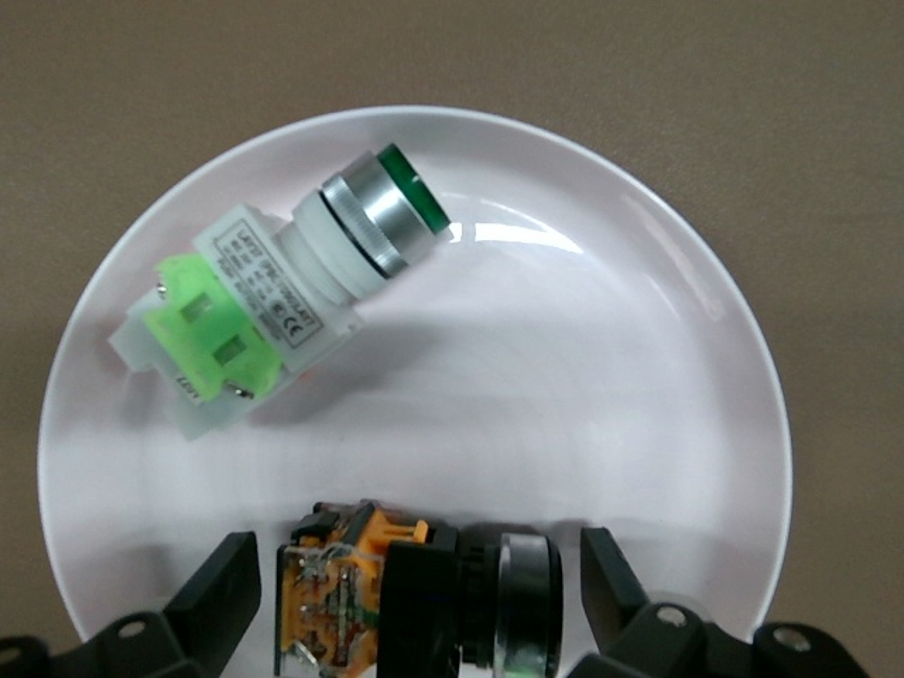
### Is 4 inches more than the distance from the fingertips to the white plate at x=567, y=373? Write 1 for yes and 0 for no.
1

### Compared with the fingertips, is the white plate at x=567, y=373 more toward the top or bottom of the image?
top

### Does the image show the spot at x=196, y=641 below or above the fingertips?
below

